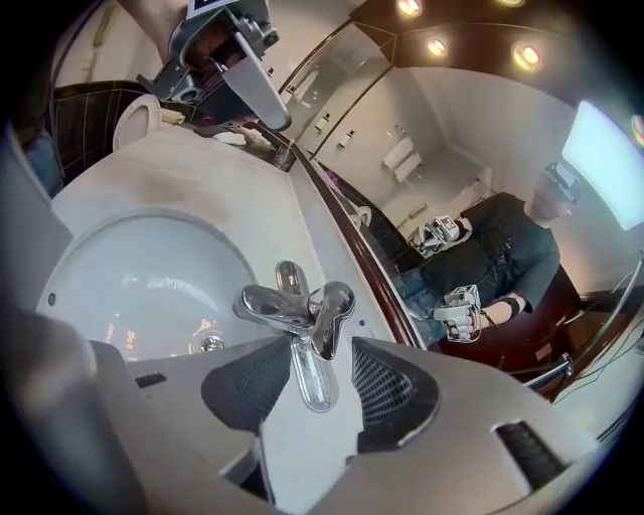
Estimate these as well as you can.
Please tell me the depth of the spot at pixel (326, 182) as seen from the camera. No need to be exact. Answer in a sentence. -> The spot at pixel (326, 182) appears at a camera distance of 46 cm.
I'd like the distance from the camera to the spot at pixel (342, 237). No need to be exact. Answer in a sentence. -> From the lens, the spot at pixel (342, 237) is about 34 cm away.
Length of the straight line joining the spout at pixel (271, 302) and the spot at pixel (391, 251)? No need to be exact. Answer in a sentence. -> A string stretched from the spout at pixel (271, 302) to the spot at pixel (391, 251) would measure 185 cm.
